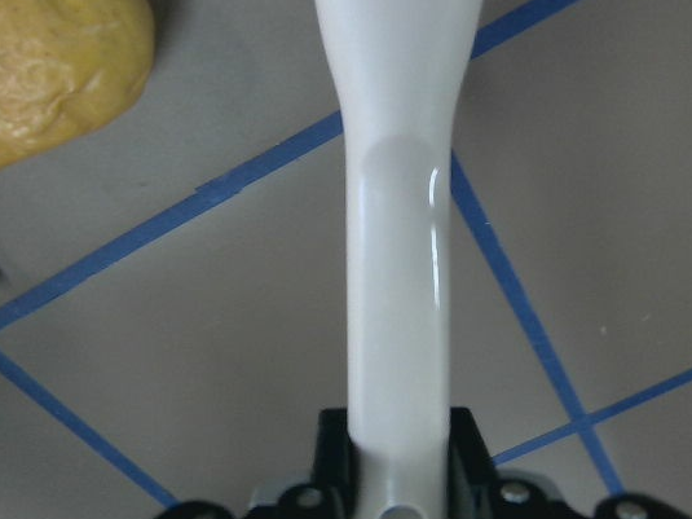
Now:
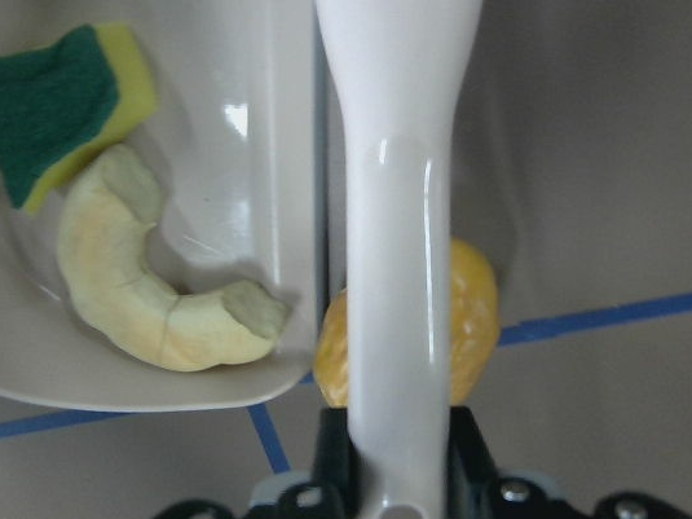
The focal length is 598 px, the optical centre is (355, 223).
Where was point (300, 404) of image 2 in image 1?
[24, 340]
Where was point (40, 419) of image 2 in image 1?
out of view
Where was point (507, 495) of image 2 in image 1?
on the gripper
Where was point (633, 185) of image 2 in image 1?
[224, 24]
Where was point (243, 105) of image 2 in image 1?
out of view
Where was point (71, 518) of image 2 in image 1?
out of view
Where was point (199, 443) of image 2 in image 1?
out of view
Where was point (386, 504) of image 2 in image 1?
moved
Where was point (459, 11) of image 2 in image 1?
moved
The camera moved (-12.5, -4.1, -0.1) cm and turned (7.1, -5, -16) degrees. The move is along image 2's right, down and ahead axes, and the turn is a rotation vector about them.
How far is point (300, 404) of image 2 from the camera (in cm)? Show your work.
In image 1: (24, 340)
Lens distortion: small
With the camera's turn undone = (24, 340) rotated by (-7.1, 5, 16) degrees = (54, 323)
Parallax in x = 54 - 300 = -246 px
Pixels from centre = 54 - 355 = -301 px
Depth = (focal length × move right - pixels from centre × move ahead) / parallax = (598 × (-12.5) - (-301) × (-0.1)) / (-246) = (-7475 - 30.1) / (-246) = -7505.1 / (-246) = 30.5 cm
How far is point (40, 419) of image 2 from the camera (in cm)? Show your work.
In image 1: out of view, so can't triangulate
Estimated depth ≈ 32.7 cm
